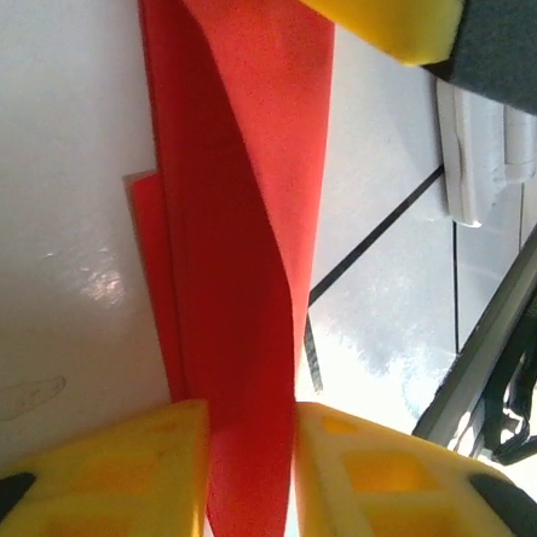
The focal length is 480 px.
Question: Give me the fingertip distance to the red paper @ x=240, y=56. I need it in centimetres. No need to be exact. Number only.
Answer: 7

